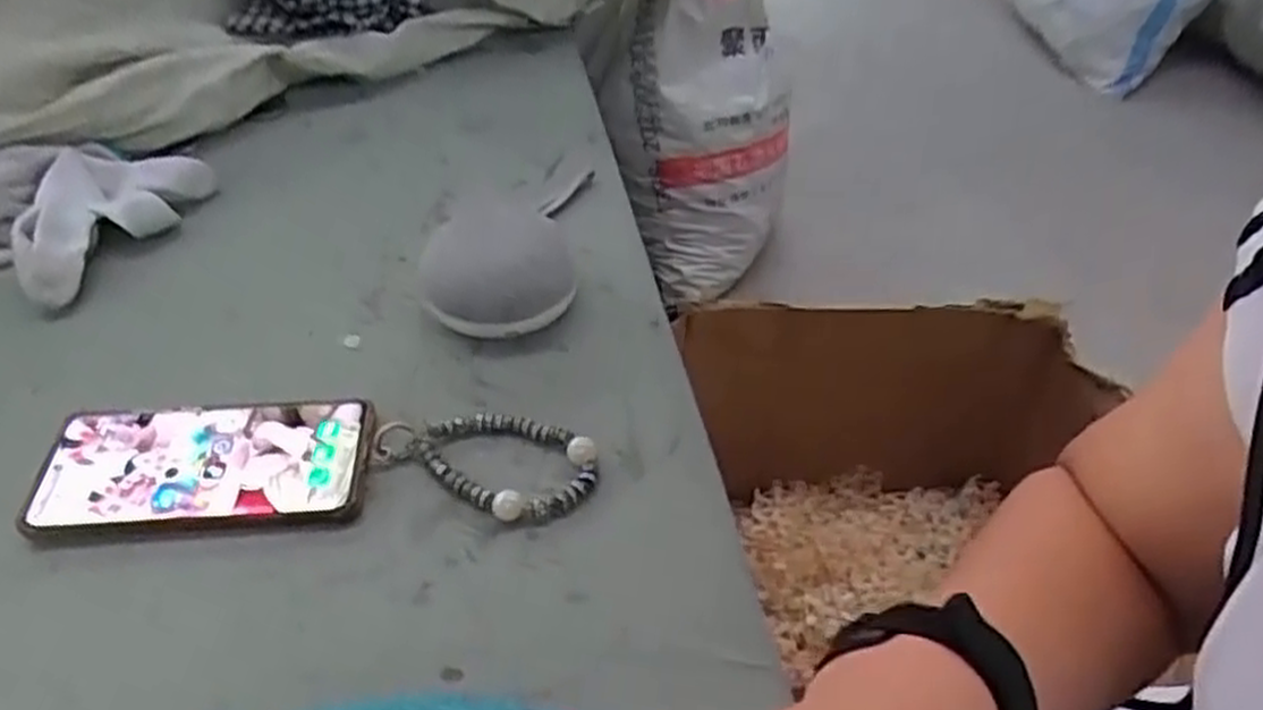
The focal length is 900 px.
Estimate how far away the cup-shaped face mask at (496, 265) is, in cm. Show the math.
Edges: (418, 263), (574, 263)
Actual size across the view ≈ 10.1 cm
Size in pixels = 574 - 418 = 156 px
Distance = focal length * actual size / size in pixels = 900 * 10.1 / 156 = 58.3 cm
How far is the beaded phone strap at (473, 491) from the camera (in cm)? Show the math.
Edges: (375, 432), (592, 492)
Actual size across the view ≈ 12.2 cm
Size in pixels = sqrt((592 - 375)^2 + (492 - 432)^2) = 225 px
Distance = focal length * actual size / size in pixels = 900 * 12.2 / 225 = 48.8 cm
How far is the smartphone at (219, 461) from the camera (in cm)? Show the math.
Edges: (35, 477), (366, 461)
Actual size across the view ≈ 17.8 cm
Size in pixels = sqrt((366 - 35)^2 + (477 - 461)^2) = 331 px
Distance = focal length * actual size / size in pixels = 900 * 17.8 / 331 = 48.4 cm
